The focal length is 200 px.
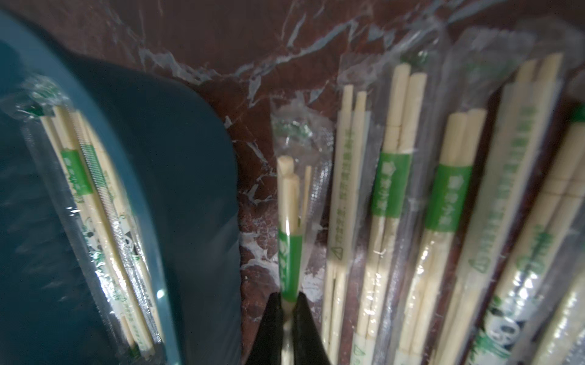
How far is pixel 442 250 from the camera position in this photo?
9.0 centimetres

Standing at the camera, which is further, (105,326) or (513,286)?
(105,326)

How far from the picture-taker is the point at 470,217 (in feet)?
0.28

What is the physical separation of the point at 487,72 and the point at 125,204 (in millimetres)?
183

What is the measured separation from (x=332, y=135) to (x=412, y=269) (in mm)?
72

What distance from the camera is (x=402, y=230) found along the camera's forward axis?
97 millimetres

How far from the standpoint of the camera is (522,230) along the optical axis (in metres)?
0.08

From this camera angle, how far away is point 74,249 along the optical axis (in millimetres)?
163

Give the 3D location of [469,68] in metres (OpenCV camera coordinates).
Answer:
(0.064, -0.037, 0.071)

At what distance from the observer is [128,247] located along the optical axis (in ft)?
0.46

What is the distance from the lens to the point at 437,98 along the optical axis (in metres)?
0.08

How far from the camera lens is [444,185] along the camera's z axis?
0.08 metres

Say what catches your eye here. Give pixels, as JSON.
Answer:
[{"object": "tray", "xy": [190, 158]}]

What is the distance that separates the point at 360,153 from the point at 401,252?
5.1 cm

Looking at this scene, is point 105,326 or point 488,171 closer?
point 488,171

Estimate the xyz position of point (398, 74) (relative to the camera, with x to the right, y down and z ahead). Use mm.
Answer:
(43, -39, 78)

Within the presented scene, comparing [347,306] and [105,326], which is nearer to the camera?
[347,306]

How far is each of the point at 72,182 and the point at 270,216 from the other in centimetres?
13.3
